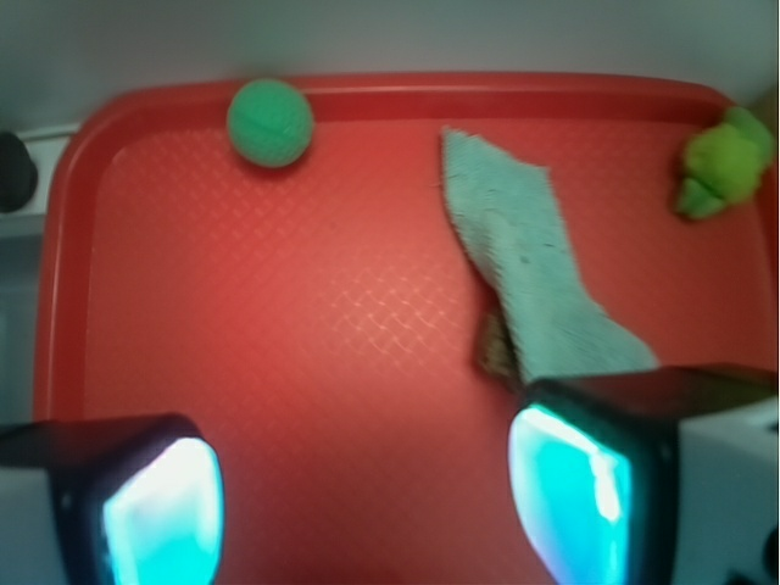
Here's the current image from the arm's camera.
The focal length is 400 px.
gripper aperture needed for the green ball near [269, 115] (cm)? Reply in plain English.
To grasp the green ball near [269, 115], the gripper must open about 4.0 centimetres.
